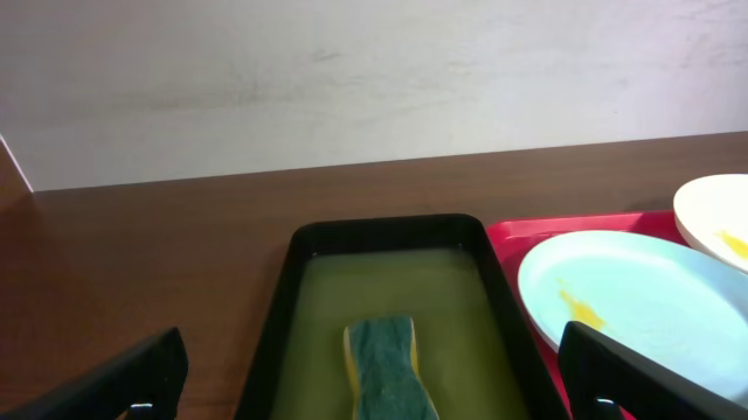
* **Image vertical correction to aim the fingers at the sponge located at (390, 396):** down
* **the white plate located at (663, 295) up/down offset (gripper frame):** down: 13.5 cm
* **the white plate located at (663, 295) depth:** 32.1 cm
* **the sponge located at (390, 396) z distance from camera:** 23.3 cm
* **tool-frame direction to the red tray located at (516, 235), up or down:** down
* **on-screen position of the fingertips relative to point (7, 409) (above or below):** above
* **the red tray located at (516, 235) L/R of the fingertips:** right
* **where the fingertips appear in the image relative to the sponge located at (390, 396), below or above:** above
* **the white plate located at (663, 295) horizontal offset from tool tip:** right: 24.7 cm
